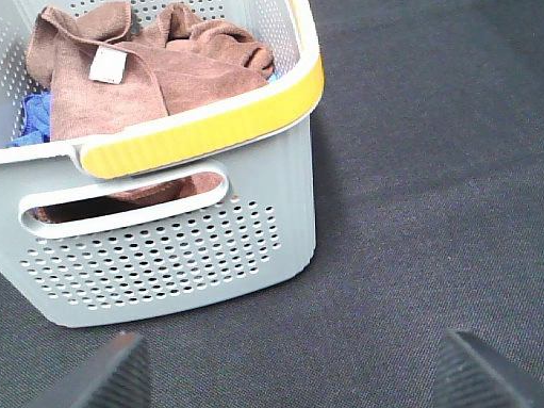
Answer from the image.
The off-center distance of the blue cloth @ (35, 132) from the gripper centerline is 22.4 centimeters left.
Along the tool axis, the grey perforated basket @ (147, 262) sits beyond the tool tip by 23.0 centimeters.
The side offset from the fingertips to the grey perforated basket @ (147, 262) works out to 9.5 centimeters left.
Looking down the gripper's axis, the fingertips are behind the blue cloth @ (35, 132) by 37.9 centimeters.
